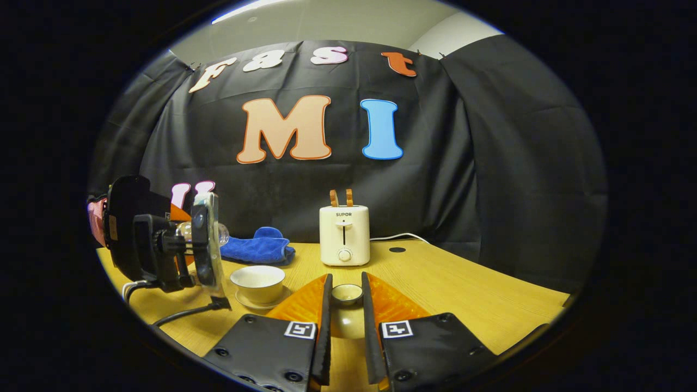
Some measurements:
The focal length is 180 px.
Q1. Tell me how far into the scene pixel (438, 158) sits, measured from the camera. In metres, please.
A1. 0.644

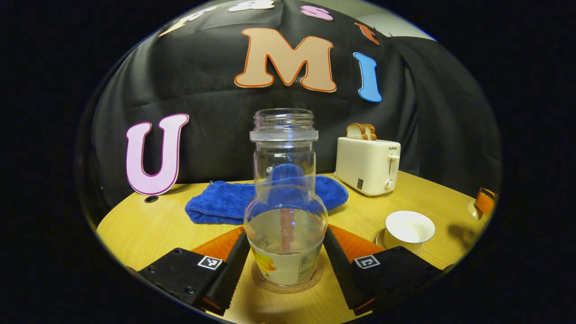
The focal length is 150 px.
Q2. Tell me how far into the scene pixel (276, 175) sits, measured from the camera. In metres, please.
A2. 0.081

